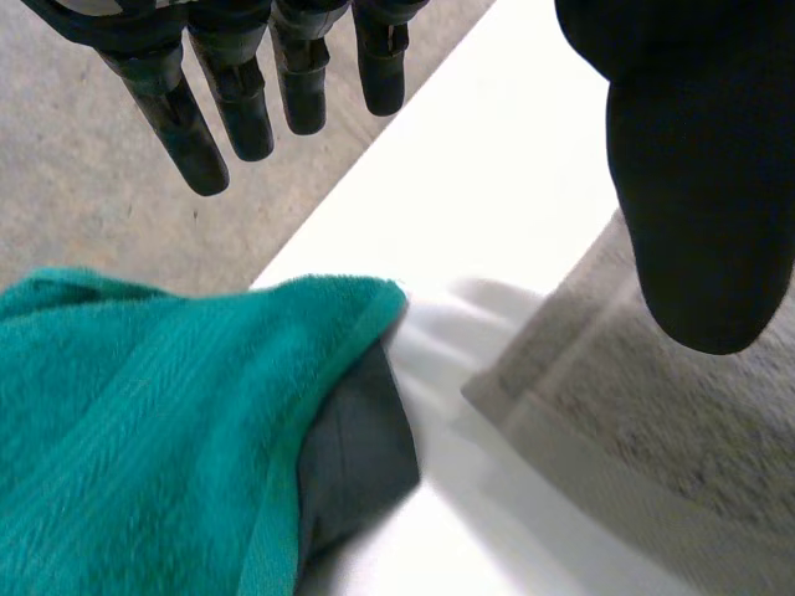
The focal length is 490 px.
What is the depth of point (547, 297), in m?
0.216
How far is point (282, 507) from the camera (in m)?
0.181
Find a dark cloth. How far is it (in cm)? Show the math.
Location: (354, 447)
Edges: (302, 449), (415, 446)
Apparent size = √((415 − 302)² + (449 − 446)²) = 113 px
True size ≈ 4.8 cm
Depth = focal length × true size / apparent size = 490 × 4.8 / 113 = 20.8 cm
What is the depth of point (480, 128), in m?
0.391
